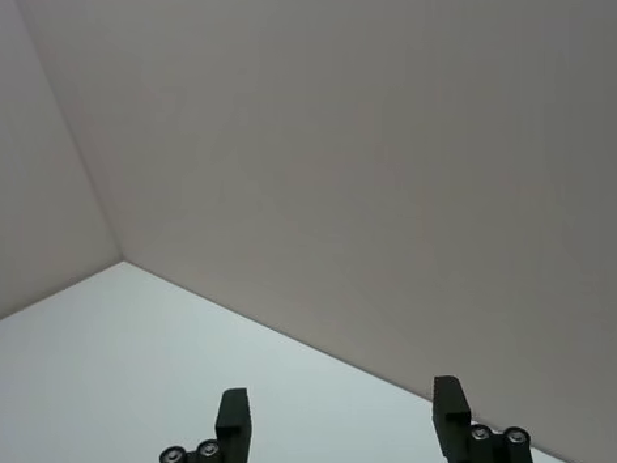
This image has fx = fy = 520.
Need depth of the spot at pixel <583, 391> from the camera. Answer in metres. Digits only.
0.339
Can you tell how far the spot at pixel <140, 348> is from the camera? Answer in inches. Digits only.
24.0
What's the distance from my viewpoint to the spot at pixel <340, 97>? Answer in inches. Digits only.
15.4
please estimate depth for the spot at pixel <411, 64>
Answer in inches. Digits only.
13.1
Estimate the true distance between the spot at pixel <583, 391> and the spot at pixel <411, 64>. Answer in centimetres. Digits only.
24.9
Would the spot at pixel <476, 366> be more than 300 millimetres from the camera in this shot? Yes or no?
yes
